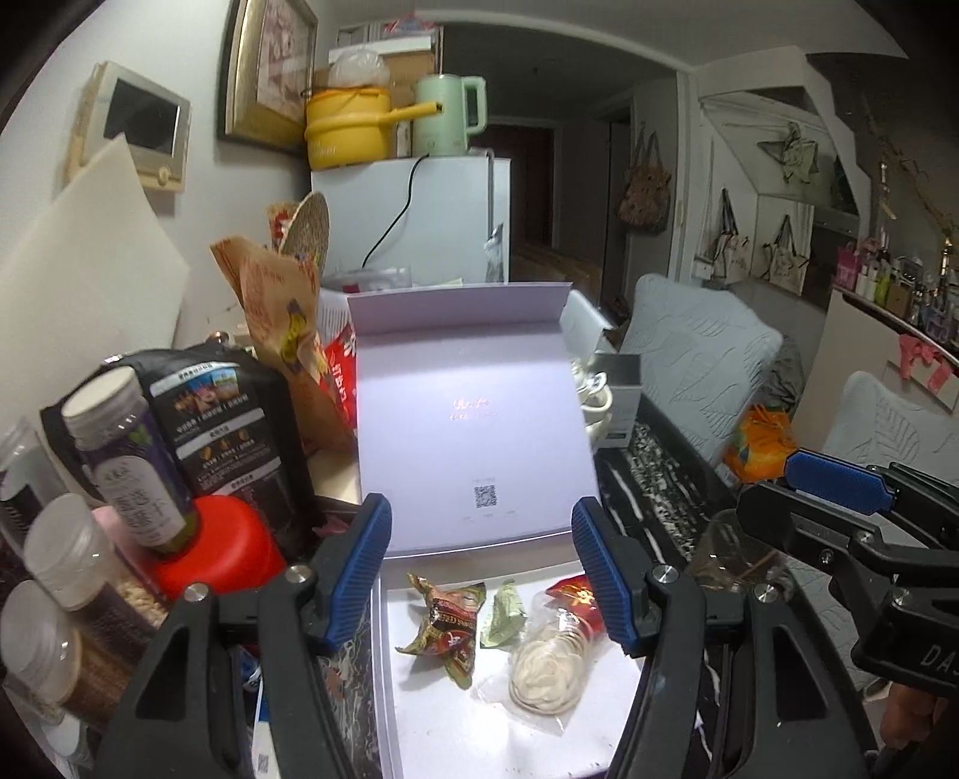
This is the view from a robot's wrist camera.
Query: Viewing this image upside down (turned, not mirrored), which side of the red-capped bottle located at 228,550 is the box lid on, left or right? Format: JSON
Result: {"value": "left"}
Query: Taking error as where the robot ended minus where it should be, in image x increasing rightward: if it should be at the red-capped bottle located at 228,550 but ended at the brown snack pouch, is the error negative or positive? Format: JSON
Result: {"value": "positive"}
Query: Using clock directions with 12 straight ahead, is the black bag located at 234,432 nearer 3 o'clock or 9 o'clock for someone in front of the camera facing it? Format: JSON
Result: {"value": "3 o'clock"}
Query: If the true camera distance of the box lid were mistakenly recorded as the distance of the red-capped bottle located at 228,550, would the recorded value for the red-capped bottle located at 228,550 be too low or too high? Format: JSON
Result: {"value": "too high"}
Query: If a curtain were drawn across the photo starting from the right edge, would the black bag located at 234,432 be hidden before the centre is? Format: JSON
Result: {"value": "no"}
